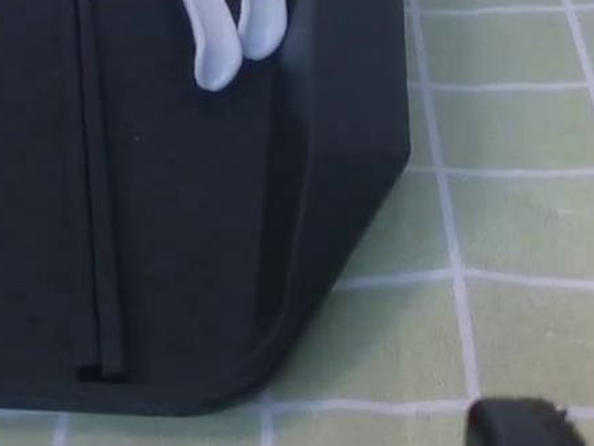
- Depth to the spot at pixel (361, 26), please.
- 0.358 m
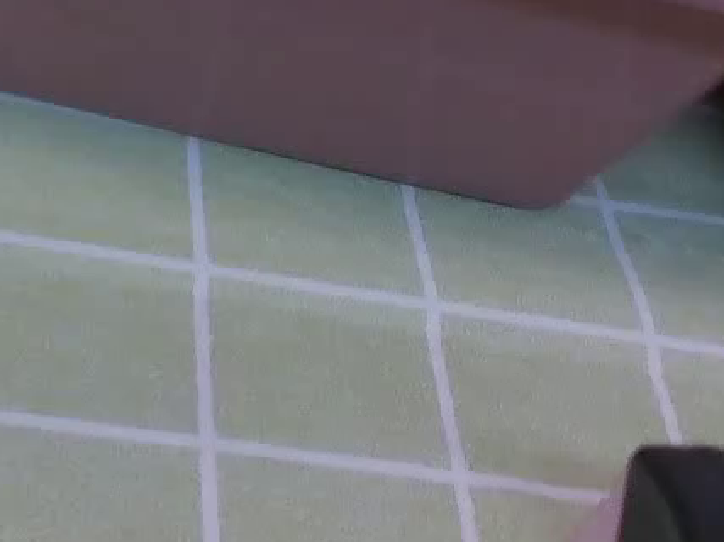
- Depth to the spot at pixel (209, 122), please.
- 0.314 m
